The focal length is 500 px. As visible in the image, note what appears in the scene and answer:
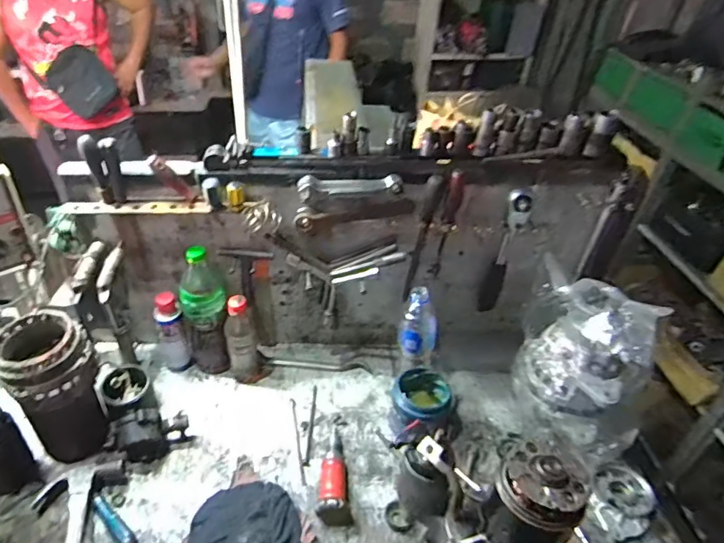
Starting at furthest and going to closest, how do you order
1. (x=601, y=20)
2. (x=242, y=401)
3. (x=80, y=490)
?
(x=601, y=20) → (x=242, y=401) → (x=80, y=490)

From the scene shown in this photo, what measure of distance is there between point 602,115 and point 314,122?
0.508m

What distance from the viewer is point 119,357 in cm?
95.2

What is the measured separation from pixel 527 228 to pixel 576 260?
15.3cm

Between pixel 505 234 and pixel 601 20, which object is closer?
pixel 505 234

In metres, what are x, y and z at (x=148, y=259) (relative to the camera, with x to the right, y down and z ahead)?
(-0.384, -0.022, 0.843)

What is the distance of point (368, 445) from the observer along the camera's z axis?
85.0 centimetres

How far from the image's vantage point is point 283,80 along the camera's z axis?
2.238 metres

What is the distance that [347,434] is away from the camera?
866mm

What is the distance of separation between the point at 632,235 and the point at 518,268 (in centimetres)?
122.8

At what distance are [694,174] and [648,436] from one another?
85.8 cm

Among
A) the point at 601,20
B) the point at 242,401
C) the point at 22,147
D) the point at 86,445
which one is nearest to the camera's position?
the point at 86,445

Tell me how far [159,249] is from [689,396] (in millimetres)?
1632

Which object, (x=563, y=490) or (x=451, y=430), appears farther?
(x=451, y=430)

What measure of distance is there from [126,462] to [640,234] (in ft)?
6.164

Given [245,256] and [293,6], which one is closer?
[245,256]

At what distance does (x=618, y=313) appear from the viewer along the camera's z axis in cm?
79.4

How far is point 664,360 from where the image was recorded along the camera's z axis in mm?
1744

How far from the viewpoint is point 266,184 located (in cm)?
79.2

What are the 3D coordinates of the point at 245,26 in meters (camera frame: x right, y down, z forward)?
(-0.508, -1.046, 2.097)

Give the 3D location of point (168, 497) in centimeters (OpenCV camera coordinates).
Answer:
(-30.4, 35.5, 73.9)

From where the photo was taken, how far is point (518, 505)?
0.492 metres

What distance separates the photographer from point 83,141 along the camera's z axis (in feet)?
2.232
